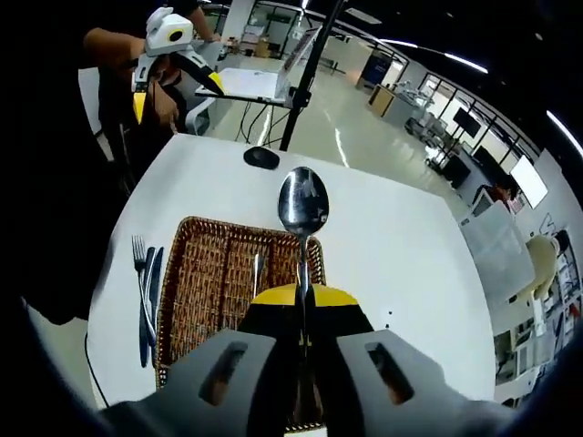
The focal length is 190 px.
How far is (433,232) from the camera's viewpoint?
569 mm

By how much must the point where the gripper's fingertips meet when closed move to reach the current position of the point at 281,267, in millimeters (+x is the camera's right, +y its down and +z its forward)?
(-49, 63, 210)

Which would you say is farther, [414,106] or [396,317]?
[414,106]

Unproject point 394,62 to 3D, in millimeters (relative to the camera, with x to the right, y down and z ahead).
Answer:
(3005, -4527, 4441)

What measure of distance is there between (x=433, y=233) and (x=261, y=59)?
22.747 feet

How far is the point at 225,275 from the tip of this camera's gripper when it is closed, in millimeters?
231

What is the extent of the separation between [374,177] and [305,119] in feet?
8.334

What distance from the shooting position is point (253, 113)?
99.25 inches

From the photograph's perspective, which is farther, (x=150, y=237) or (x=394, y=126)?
(x=394, y=126)

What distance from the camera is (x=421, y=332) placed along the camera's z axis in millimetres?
314

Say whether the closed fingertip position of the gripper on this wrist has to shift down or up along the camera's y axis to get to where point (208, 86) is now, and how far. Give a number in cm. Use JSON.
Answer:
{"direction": "up", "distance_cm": 26.3}

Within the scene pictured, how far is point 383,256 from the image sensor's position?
0.433m

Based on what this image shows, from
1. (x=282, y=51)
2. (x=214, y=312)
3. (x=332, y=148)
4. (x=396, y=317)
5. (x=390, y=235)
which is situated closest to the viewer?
(x=214, y=312)

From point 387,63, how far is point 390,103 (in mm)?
2168

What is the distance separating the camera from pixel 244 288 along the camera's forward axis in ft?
0.959

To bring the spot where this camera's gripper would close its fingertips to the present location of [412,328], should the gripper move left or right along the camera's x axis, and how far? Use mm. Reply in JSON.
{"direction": "right", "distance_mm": 243}

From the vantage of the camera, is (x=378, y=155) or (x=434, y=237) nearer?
(x=434, y=237)

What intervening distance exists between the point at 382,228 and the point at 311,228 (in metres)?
0.416

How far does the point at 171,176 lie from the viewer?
39.1 cm

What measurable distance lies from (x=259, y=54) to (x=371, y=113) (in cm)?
433.5

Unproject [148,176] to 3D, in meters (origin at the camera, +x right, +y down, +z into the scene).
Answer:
(-0.382, -0.066, 0.367)

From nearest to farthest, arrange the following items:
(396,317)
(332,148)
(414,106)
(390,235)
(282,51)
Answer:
(396,317)
(390,235)
(332,148)
(414,106)
(282,51)

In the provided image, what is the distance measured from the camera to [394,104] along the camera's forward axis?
13.004ft

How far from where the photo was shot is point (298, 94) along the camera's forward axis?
61.1 centimetres

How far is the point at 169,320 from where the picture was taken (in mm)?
202

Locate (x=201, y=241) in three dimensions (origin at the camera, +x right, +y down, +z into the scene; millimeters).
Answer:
(-186, 73, 319)

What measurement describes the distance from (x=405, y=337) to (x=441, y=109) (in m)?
6.093
